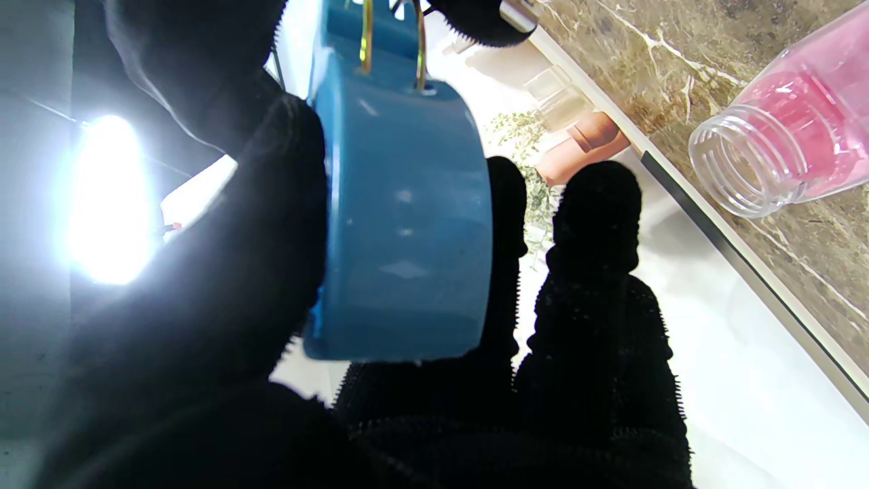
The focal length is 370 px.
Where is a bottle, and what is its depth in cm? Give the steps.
Location: (787, 142)
Edge pixels: (768, 65), (844, 190)
Apparent size = √((844 - 768)² + (190 - 65)²) = 146 px
True size ≈ 5.7 cm
Distance from the camera = focal length × true size / apparent size = 370 × 5.7 / 146 = 14.4 cm
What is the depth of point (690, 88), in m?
0.370
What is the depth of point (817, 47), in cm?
13.1
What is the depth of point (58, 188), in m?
2.104
